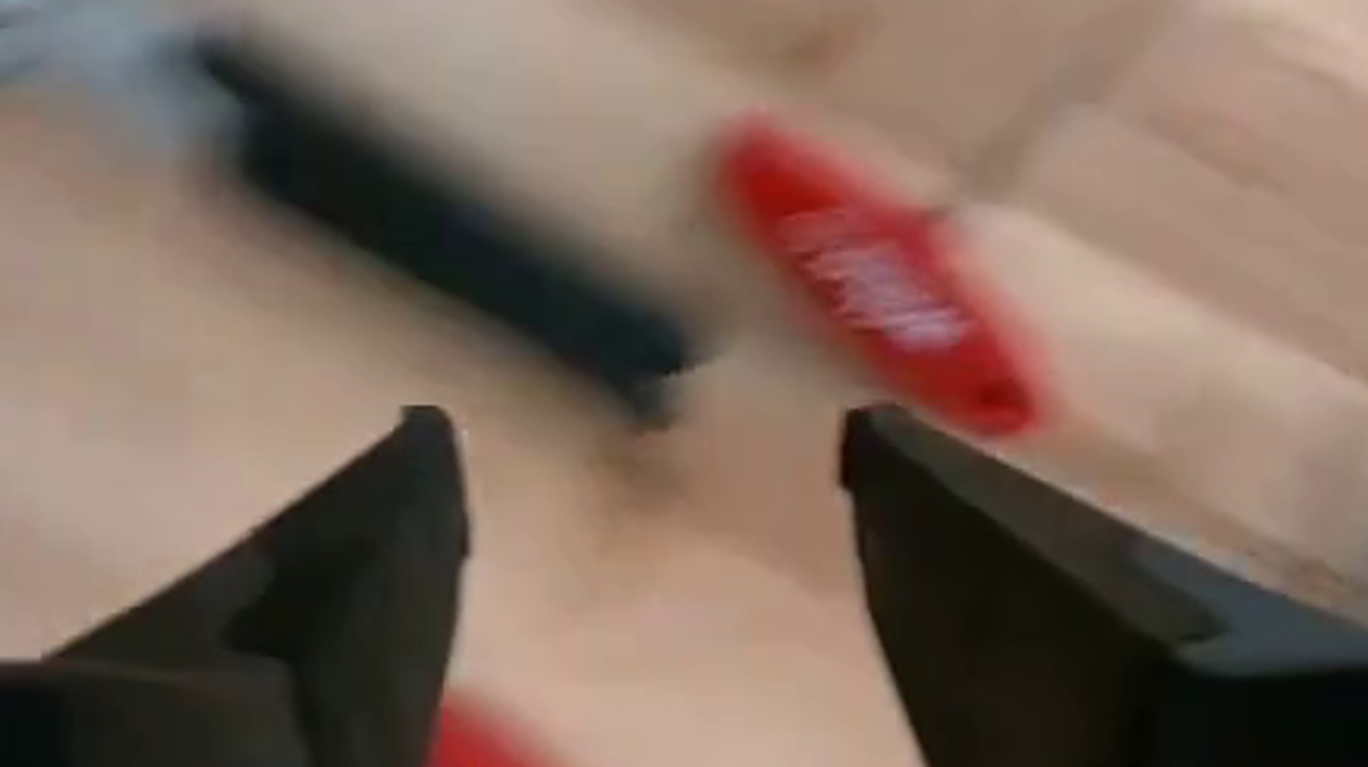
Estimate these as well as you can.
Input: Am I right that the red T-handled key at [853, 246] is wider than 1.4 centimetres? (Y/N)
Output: Y
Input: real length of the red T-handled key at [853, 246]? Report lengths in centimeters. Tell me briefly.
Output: My estimate is 8.2 centimetres.
